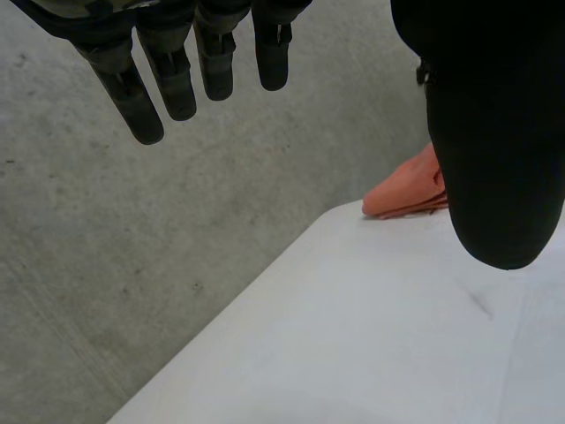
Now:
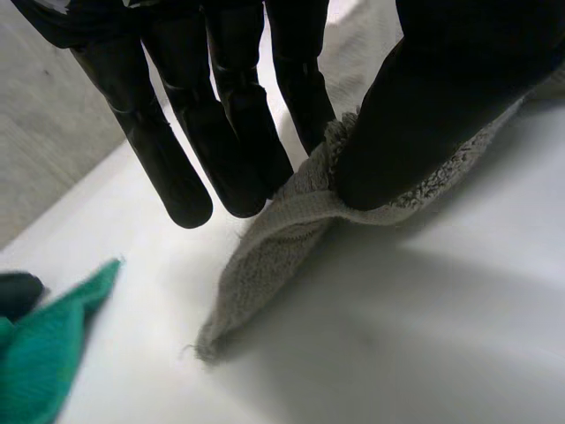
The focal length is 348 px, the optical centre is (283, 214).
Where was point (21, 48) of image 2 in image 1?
[110, 273]
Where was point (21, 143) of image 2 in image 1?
[89, 361]
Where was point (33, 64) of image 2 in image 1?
[116, 286]
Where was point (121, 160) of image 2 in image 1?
[180, 388]
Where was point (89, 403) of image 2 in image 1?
out of view
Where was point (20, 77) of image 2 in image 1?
[103, 298]
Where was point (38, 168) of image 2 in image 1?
[97, 385]
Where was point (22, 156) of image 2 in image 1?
[86, 375]
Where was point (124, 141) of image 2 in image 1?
[181, 350]
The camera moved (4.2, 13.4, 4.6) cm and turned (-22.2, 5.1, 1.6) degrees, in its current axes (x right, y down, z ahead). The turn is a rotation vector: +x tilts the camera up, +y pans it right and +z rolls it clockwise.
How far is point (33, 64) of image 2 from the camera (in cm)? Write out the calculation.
Same point in image 1: (116, 286)
Lens distortion: small
Corrected for the turn = (116, 286) rotated by (22.2, -5.1, -1.6) degrees = (77, 155)
Disparity in y = 155 - 64 = 91 px
Pixels from centre = 155 - 214 = -59 px
Depth = (focal length * move down - pixels from centre * move ahead) / disparity = (348 * 13.4 - (-59) * 4.6) / 91 = (4663.2 - (-271.4)) / 91 = 4934.6 / 91 = 54.2 cm
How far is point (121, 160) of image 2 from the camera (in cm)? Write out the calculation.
Same point in image 1: (180, 388)
Lens distortion: small
Corrected for the turn = (180, 388) rotated by (22.2, -5.1, -1.6) degrees = (161, 246)
Disparity in y = 246 - 160 = 86 px
Pixels from centre = 246 - 214 = 32 px
Depth = (focal length * move down - pixels from centre * move ahead) / disparity = (348 * 13.4 - 32 * 4.6) / 86 = (4663.2 - 147.2) / 86 = 4516 / 86 = 52.5 cm
